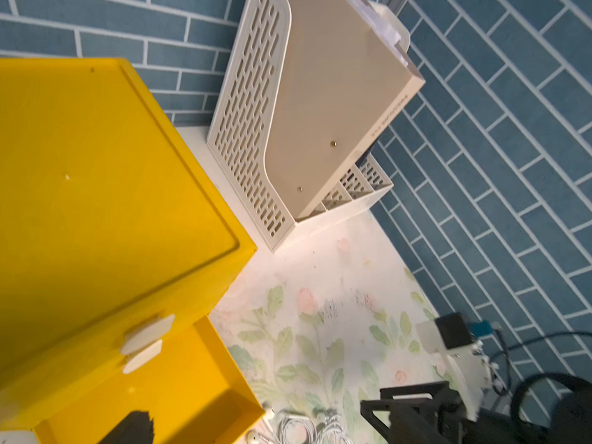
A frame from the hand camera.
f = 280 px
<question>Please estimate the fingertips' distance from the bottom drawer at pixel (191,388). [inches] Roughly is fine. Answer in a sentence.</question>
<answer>The Euclidean distance from the gripper fingertips to the bottom drawer at pixel (191,388) is 12in.</answer>
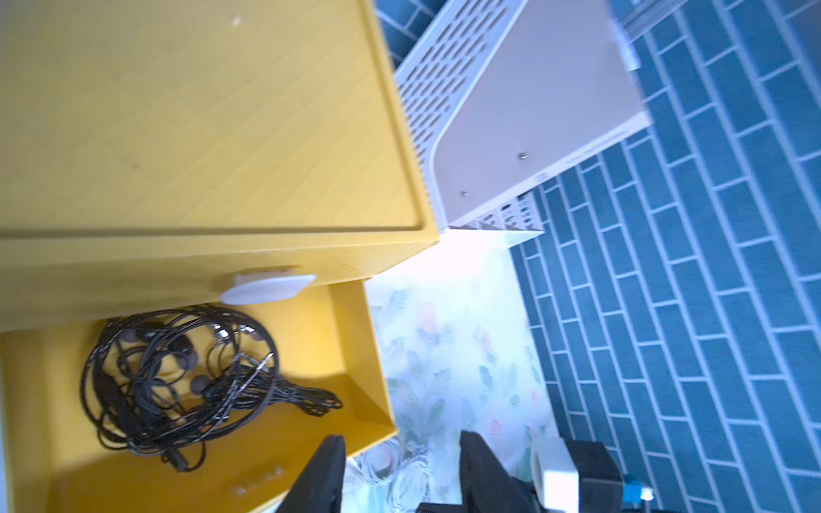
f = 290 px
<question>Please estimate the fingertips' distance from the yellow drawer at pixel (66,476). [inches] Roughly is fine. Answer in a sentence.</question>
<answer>The Euclidean distance from the gripper fingertips to the yellow drawer at pixel (66,476) is 8in.</answer>
